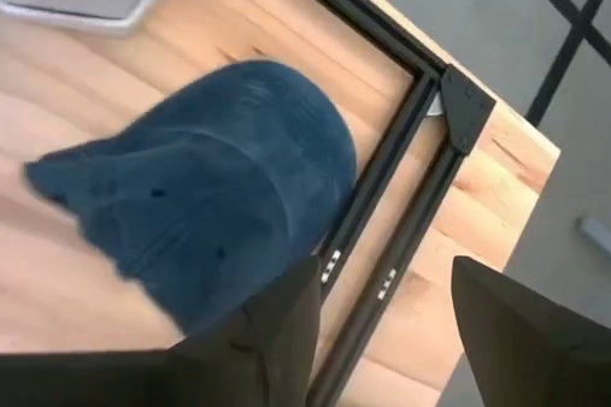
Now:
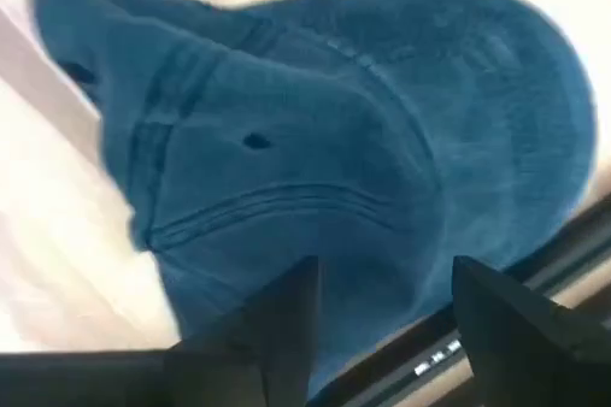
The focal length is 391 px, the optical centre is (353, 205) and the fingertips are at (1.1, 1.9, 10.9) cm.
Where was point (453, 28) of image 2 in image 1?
[231, 90]
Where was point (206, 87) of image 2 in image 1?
[116, 176]
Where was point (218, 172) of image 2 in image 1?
[149, 217]
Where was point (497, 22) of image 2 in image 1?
[252, 78]
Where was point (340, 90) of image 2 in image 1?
[178, 149]
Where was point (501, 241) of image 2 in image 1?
[320, 181]
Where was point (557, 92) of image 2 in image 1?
[297, 96]
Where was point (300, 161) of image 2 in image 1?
[186, 190]
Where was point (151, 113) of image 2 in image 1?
[97, 202]
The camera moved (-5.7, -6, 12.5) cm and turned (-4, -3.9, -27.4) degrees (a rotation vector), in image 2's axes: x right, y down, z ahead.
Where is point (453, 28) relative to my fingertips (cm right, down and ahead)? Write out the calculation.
Same point in image 1: (231, 90)
Lens distortion: small
With the camera's turn undone = (231, 90) rotated by (4, 3.9, 27.4) degrees = (329, 24)
Parallax in x = 329 − 453 = -124 px
Pixels from centre = 329 − 353 = -24 px
Depth = (focal length × move right − pixels from centre × move ahead) ÷ parallax = (391 × (-5.7) − (-24) × 12.5) ÷ (-124) = (-2228.7 − (-300)) ÷ (-124) = -1928.7 ÷ (-124) = 15.6 cm
Right of the camera = (x − centre x) × depth ÷ focal length = (453 − 353) × 15.6 ÷ 391 = 4.0 cm
Down from the camera = (y − centre y) × depth ÷ focal length = (28 − 205) × 15.6 ÷ 391 = -7.1 cm
From the fingertips = (right, down, depth) − fingertips = (4.0, -7.1, 15.6) − (1.1, 1.9, 10.9) = (2.9, -9.0, 4.7) cm
Would closing now pinch that exact spot? no
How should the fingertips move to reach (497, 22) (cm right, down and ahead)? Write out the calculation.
Same point in image 1: (252, 78)
Lens distortion: small
With the camera's turn undone = (252, 78) rotated by (4, 3.9, 27.4) degrees = (354, 22)
Parallax in x = 354 − 497 = -143 px
Pixels from centre = 354 − 353 = 1 px
Depth = (focal length × move right − pixels from centre × move ahead) ÷ parallax = (391 × (-5.7) − 1 × 12.5) ÷ (-143) = (-2228.7 − 12.5) ÷ (-143) = -2241.2 ÷ (-143) = 15.7 cm
Right of the camera ≈ 5.8 cm
Down from the camera ≈ -7.5 cm
From the fingertips = (right, down, depth) − fingertips = (5.8, -7.5, 15.7) − (1.1, 1.9, 10.9) = (4.7, -9.4, 4.8) cm
Would closing now pinch that exact spot? no
